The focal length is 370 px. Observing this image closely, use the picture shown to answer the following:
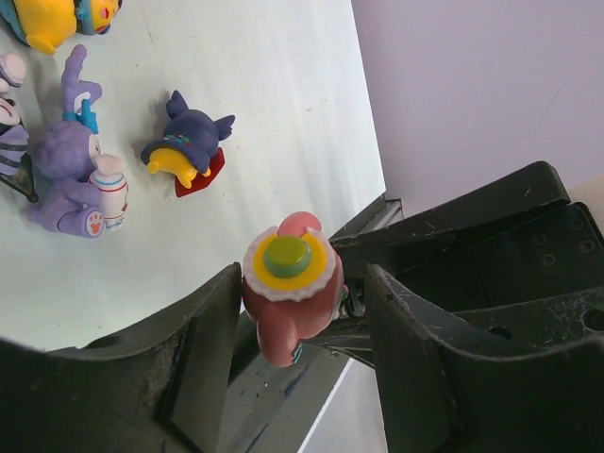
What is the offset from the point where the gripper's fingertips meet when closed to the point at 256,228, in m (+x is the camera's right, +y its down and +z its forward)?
(-0.044, -0.018, 0.195)

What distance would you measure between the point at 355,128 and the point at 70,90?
1.582 feet

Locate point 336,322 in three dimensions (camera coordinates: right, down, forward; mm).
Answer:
(13, 39, 156)

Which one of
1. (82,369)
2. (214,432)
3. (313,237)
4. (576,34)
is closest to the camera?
(82,369)

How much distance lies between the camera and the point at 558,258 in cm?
15.9

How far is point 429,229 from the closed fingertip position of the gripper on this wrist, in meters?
0.066

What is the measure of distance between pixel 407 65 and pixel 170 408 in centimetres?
76.9

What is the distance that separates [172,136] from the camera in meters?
0.228

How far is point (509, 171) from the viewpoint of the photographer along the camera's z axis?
0.699m

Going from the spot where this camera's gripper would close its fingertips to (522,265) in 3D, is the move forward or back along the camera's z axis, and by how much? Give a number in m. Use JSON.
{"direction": "forward", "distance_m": 0.019}

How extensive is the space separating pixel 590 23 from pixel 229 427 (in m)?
0.762

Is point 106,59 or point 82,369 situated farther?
point 106,59

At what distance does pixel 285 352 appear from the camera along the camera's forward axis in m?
0.128

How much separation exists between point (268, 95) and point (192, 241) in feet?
0.621

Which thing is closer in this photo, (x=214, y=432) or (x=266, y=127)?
(x=214, y=432)

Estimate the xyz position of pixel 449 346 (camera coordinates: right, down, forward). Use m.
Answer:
(0.026, 0.021, 0.067)

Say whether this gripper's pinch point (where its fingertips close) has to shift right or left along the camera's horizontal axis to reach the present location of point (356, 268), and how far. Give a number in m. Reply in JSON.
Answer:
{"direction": "right", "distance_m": 0.028}

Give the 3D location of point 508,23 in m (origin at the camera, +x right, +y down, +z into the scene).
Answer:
(0.350, -0.356, 0.629)

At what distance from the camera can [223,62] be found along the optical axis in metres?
0.323

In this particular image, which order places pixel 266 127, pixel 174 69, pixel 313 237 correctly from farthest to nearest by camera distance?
pixel 266 127
pixel 174 69
pixel 313 237

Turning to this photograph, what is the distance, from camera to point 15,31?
178 mm

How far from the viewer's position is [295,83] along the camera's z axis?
1.439ft

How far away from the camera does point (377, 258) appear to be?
0.183 metres

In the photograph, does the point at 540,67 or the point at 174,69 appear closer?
the point at 174,69

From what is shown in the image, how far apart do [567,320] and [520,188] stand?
0.059 m

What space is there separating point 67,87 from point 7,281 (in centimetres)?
9.7

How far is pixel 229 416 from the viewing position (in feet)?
0.945
